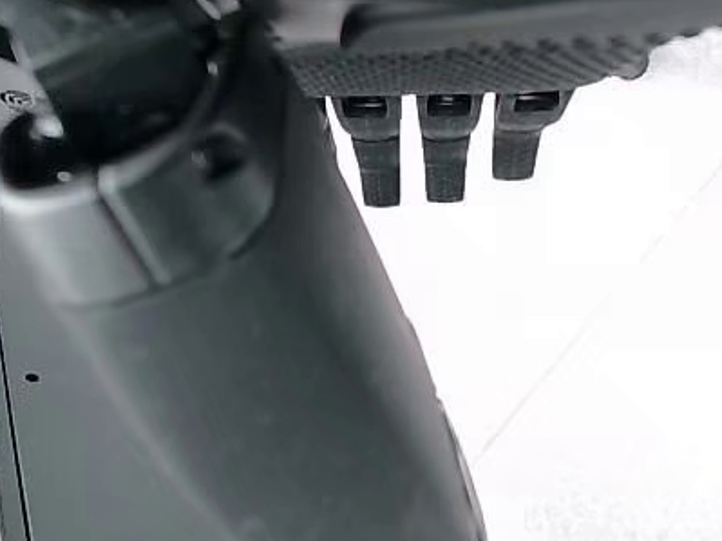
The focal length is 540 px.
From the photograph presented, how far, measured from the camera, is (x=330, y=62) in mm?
66

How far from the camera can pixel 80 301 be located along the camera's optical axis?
0.048m

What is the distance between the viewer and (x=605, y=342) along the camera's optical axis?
0.511 metres

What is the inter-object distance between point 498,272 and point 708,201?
0.691 ft

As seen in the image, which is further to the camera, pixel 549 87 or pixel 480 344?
pixel 480 344

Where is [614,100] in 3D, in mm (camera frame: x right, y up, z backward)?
(256, 173, -535)

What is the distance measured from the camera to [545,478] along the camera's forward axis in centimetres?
53.2

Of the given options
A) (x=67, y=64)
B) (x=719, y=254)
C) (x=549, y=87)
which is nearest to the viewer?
(x=67, y=64)

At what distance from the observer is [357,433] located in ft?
0.193

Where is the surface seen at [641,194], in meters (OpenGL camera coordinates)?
(0.267, 0.073, -0.506)

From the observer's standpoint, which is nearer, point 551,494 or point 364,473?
point 364,473

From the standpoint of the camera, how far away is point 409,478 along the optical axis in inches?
2.54

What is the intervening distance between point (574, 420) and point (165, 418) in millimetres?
536

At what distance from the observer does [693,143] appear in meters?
0.480

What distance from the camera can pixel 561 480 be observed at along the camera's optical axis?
0.522 meters

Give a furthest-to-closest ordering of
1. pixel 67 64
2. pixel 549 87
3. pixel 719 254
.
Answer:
pixel 719 254 > pixel 549 87 > pixel 67 64

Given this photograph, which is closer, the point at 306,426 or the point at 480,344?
the point at 306,426

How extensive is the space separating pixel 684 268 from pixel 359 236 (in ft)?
1.656

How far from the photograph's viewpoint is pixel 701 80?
48.3 cm

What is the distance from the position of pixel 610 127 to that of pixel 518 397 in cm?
29.0

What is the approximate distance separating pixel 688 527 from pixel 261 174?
53.9 cm

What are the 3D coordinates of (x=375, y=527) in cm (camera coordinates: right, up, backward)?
(0.2, -3.0, -6.4)

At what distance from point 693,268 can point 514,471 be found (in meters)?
0.260
